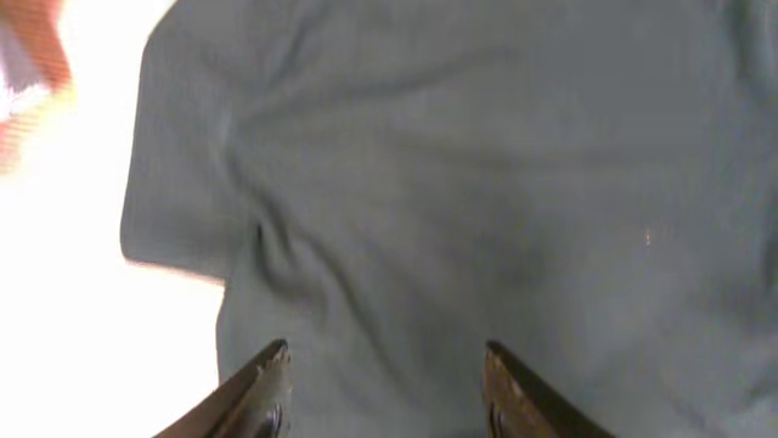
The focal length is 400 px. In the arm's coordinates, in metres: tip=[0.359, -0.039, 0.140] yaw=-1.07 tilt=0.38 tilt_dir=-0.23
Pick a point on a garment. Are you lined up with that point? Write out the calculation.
Garment: pixel (455, 174)
Where the gripper would land: (323, 232)
Offset right in the image ~ 0.085 m
Offset up in the image ~ 0.034 m
Image right, in the arm's axes = (cos(yaw), sin(yaw)) = (cos(-1.07), sin(-1.07)) = (0.480, -0.877)
Image up, in the arm's axes = (-sin(yaw), cos(yaw)) = (0.877, 0.480)
Move = offset right * image right + offset up * image up = 0.085 * (0.480, -0.877) + 0.034 * (0.877, 0.480) = (0.071, -0.058) m
New position = tip + move = (0.359, -0.039) + (0.071, -0.058) = (0.430, -0.097) m
Length of the move = sqrt(0.071**2 + (-0.058)**2) = 0.092 m
Lined up (within 0.02 m)? 0.092 >= 0.02, so no
